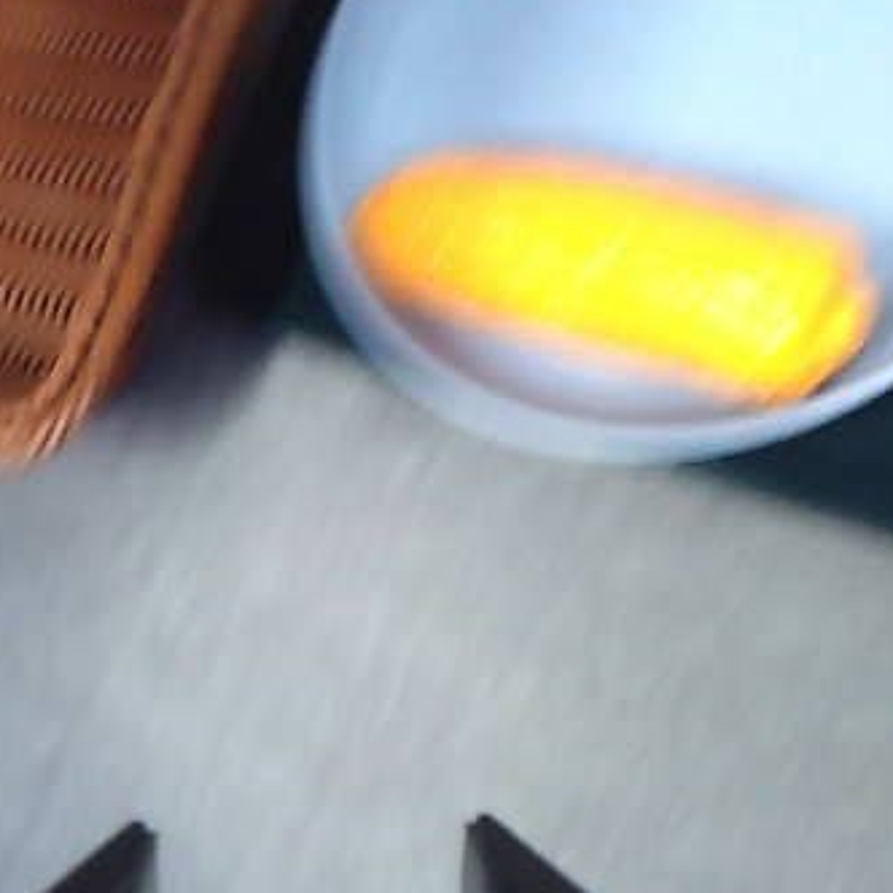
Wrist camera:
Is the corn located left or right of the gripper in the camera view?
right
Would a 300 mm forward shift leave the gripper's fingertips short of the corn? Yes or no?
no
